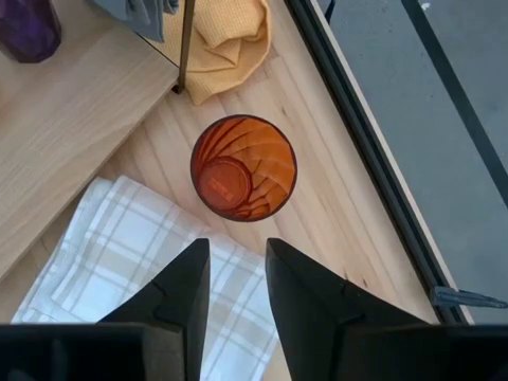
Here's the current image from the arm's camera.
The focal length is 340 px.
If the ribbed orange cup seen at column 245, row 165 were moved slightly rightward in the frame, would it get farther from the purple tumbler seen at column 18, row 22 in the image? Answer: Yes.
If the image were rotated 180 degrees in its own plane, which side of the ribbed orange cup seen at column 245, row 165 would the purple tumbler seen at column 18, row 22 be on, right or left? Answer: Right.
